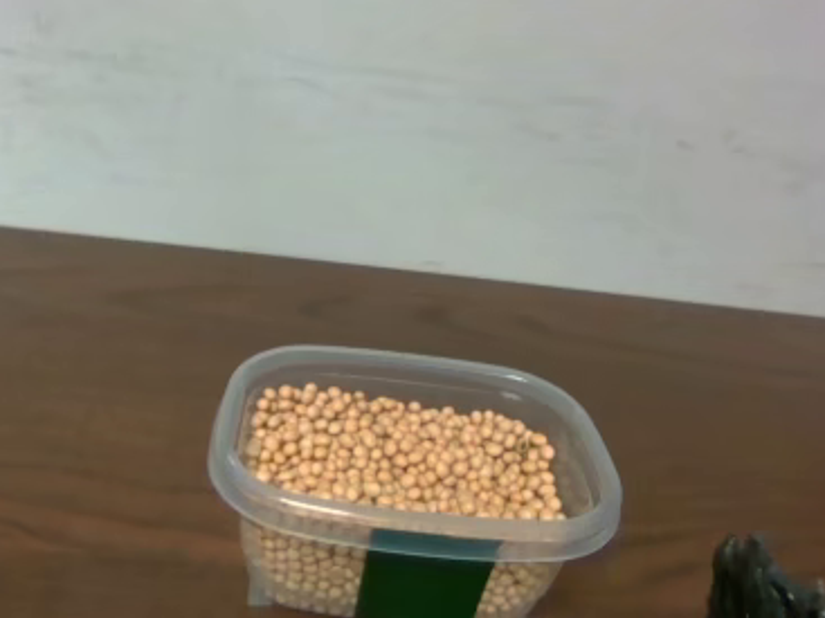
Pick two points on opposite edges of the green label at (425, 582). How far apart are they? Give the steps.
Real size ≈ 4.5 cm
Endpoints: (366, 570), (482, 595)
Size in pixels = √((482 - 366)² + (595 - 570)²) = 119 px
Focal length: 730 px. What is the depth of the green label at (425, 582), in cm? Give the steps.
Distance from the camera = focal length × real size / size in pixels = 730 × 4.5 / 119 = 27.6 cm
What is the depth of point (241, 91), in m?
0.551
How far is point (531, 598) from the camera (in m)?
0.282
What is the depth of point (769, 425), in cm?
47.2
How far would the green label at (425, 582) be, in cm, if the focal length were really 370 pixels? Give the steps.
Distance from the camera = focal length × real size / size in pixels = 370 × 4.5 / 119 = 14.0 cm
